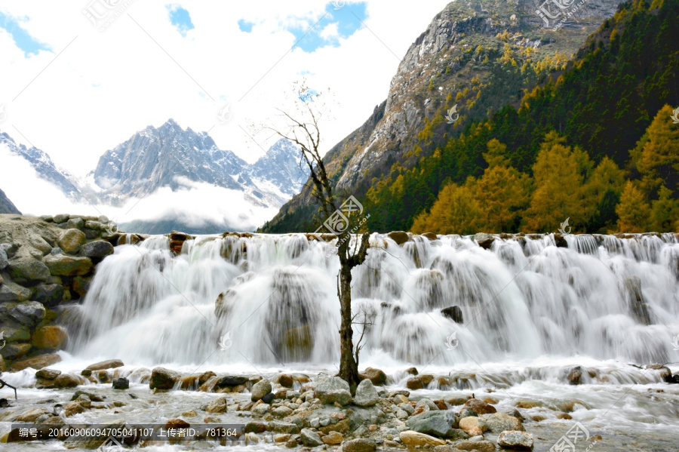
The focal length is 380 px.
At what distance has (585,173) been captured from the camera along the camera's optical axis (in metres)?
48.8

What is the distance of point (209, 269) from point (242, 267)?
1641 mm

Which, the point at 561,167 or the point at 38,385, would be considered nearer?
the point at 38,385

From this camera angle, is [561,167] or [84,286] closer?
[84,286]

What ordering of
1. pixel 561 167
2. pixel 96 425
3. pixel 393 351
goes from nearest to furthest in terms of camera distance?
1. pixel 96 425
2. pixel 393 351
3. pixel 561 167

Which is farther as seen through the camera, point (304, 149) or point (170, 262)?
point (170, 262)

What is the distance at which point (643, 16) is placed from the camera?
214 ft

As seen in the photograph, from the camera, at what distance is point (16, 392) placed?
33.7 feet

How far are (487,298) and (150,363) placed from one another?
48.2 ft

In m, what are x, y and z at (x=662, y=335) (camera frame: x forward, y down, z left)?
(17.22, 4.93, -14.54)

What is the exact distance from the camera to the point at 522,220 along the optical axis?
1768 inches

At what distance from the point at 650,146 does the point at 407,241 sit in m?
37.7

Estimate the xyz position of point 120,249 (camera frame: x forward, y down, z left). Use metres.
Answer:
(19.80, 1.21, 11.36)

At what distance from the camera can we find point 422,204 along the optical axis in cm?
6362

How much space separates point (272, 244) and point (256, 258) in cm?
116

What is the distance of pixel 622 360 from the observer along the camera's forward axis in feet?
53.1

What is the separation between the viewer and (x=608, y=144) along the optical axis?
53625 millimetres

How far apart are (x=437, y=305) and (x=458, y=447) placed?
11254 millimetres

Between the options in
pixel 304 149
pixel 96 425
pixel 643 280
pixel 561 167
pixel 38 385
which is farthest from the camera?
pixel 561 167

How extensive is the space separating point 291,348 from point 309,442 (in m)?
8.24

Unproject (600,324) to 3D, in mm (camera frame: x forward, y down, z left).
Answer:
(18047, 4636, -12355)

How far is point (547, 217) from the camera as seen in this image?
135 ft

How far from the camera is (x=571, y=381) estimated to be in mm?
12492
